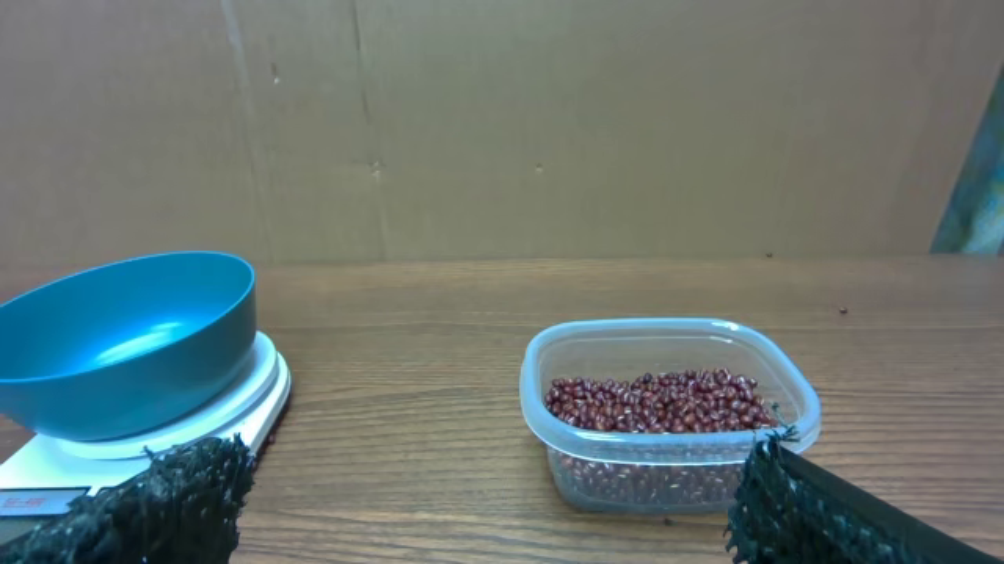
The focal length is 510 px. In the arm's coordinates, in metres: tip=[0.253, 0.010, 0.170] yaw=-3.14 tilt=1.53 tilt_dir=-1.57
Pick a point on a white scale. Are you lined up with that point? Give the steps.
White scale: pixel (57, 470)
Where the gripper would land, going straight down: below the picture
Error right in the picture: about -0.279 m
Error up in the picture: about 0.154 m
Picture right, in the arm's axes = (cos(yaw), sin(yaw)) = (cos(-3.14), sin(-3.14)) = (-1.000, -0.002)
Picture up, in the arm's axes = (-sin(yaw), cos(yaw)) = (0.002, -1.000)
Move = error right * picture right + error up * picture up = -0.279 * (-1.000, -0.002) + 0.154 * (0.002, -1.000) = (0.279, -0.153) m
Goal = tip + move = (0.253, 0.010) + (0.279, -0.153) = (0.532, -0.143) m
Distance to move = sqrt(0.279^2 + (-0.153)^2) = 0.318 m
Lined up (within 0.02 m)? 0.318 >= 0.02, so no
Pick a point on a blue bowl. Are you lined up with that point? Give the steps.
Blue bowl: pixel (127, 339)
Where the gripper would land, going straight down: below the picture
Error right in the picture: about -0.299 m
Error up in the picture: about 0.263 m
Picture right, in the arm's axes = (cos(yaw), sin(yaw)) = (cos(-3.14), sin(-3.14)) = (-1.000, -0.002)
Picture up, in the arm's axes = (-sin(yaw), cos(yaw)) = (0.002, -1.000)
Move = error right * picture right + error up * picture up = -0.299 * (-1.000, -0.002) + 0.263 * (0.002, -1.000) = (0.300, -0.262) m
Goal = tip + move = (0.253, 0.010) + (0.300, -0.262) = (0.553, -0.252) m
Distance to move = sqrt(0.300^2 + (-0.262)^2) = 0.398 m
Lined up (within 0.02 m)? 0.398 >= 0.02, so no
